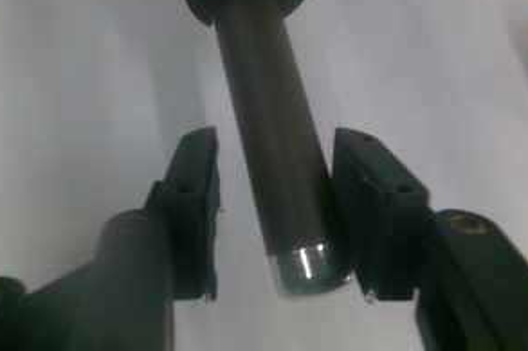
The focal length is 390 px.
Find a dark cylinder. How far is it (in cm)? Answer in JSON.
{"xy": [298, 213], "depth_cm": 8.7}
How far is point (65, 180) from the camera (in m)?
0.149
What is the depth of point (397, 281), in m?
0.073
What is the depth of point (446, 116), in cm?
18.5
